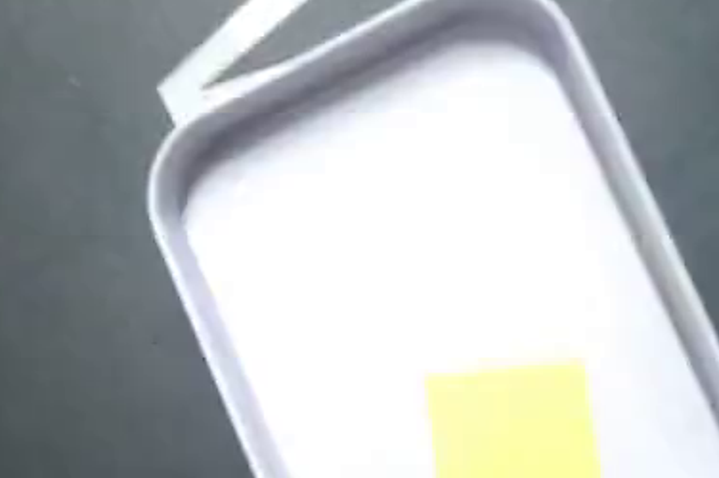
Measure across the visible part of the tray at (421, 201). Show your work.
True size ≈ 14.2 cm
Opposite edges: (239, 434), (668, 237)
Size in pixels = sqrt((668 - 239)^2 + (434 - 237)^2) = 472 px
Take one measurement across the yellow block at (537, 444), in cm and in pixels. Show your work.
True size ≈ 3.9 cm
Opposite edges: (437, 455), (593, 439)
Size in pixels = sqrt((593 - 437)^2 + (455 - 439)^2) = 157 px
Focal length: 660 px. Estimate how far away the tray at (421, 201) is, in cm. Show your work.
Depth = focal length * true size / size in pixels = 660 * 14.2 / 472 = 19.9 cm
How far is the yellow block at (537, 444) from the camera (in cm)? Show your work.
Depth = focal length * true size / size in pixels = 660 * 3.9 / 157 = 16.4 cm
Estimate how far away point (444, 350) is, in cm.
21.3
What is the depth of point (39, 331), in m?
0.24
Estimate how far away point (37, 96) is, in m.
0.24
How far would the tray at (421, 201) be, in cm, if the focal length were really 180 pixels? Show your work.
Depth = focal length * true size / size in pixels = 180 * 14.2 / 472 = 5.4 cm
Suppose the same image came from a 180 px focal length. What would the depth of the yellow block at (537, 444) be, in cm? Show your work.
Depth = focal length * true size / size in pixels = 180 * 3.9 / 157 = 4.5 cm
